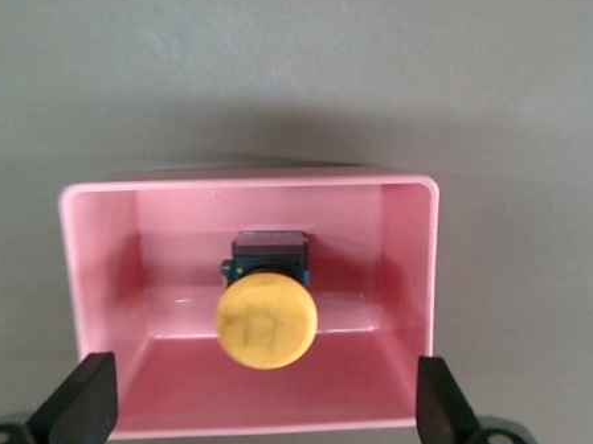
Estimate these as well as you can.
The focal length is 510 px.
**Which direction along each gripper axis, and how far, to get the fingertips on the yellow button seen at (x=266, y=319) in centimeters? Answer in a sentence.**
The end effector reaches the yellow button seen at (x=266, y=319) with its fingertips after moving 0.3 centimeters to the left, 0.5 centimeters up and 2.9 centimeters forward.

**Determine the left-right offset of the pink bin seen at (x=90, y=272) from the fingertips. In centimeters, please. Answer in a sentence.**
The sideways correction needed to align the end effector with the pink bin seen at (x=90, y=272) is 7.5 centimeters to the left.

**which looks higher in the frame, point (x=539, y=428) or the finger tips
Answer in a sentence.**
In the frame, the finger tips appear higher than point (x=539, y=428).

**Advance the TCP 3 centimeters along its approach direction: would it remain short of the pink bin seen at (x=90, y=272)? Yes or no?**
Yes.

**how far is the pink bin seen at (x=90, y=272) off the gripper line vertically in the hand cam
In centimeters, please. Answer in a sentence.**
In the wrist camera image, the vertical offset of the pink bin seen at (x=90, y=272) from the gripper's pointing line is 1.9 centimeters up.

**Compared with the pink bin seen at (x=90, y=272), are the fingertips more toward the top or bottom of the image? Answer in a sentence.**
The fingertips are closer to the bottom edge than the pink bin seen at (x=90, y=272).

